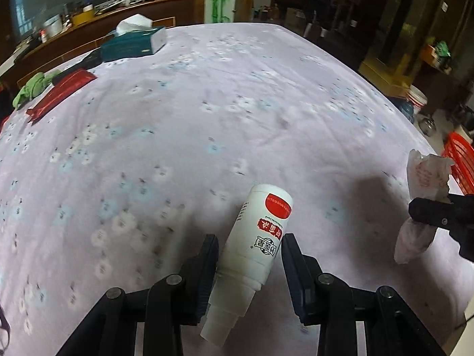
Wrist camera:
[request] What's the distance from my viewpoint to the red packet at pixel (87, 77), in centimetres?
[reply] Close to 28.7 cm.
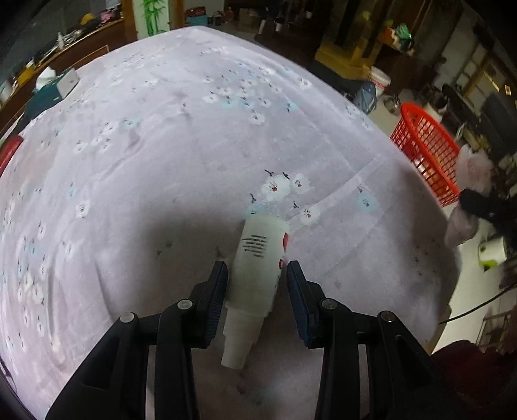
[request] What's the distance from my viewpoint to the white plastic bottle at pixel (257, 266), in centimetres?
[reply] Close to 10.3 cm.
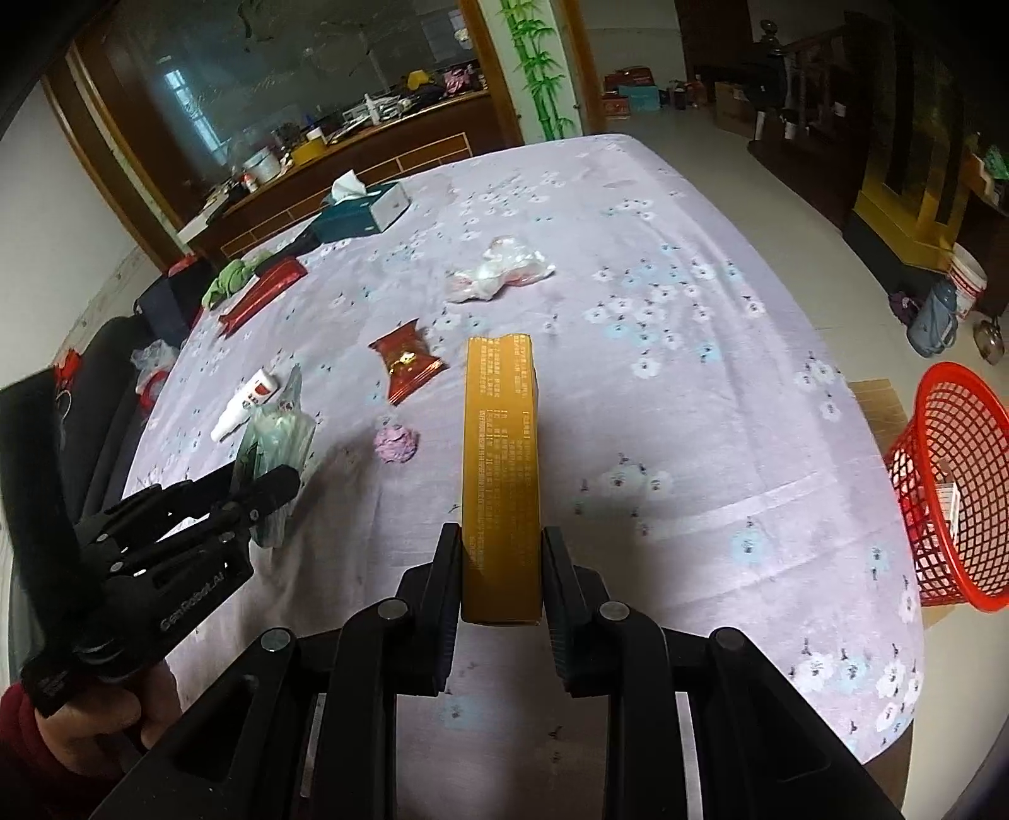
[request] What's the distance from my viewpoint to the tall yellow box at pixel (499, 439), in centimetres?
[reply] Close to 12.7 cm.
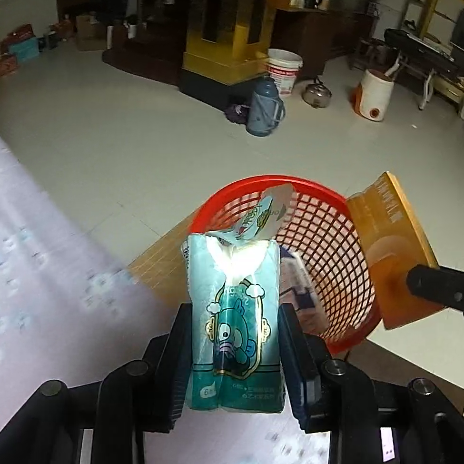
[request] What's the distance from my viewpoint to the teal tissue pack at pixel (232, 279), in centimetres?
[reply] Close to 11.3 cm.
